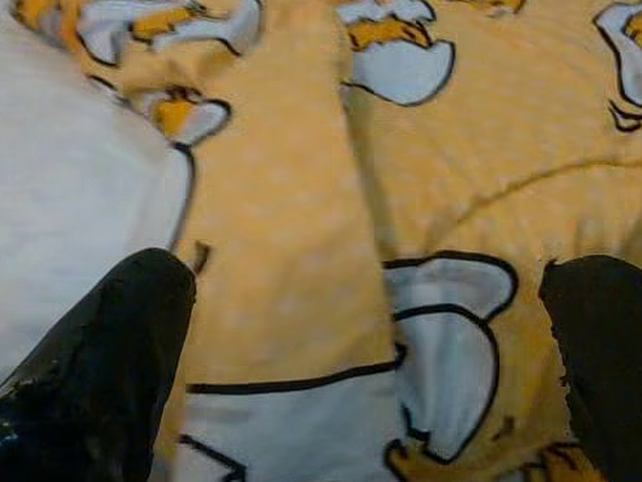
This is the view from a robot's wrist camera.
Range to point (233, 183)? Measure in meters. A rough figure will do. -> 0.33
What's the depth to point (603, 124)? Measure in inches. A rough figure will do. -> 16
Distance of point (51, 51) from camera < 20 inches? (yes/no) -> no
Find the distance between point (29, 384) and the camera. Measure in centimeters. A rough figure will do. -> 6
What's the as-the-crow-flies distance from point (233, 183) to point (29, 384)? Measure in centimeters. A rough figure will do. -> 28
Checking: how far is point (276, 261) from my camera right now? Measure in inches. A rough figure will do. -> 12
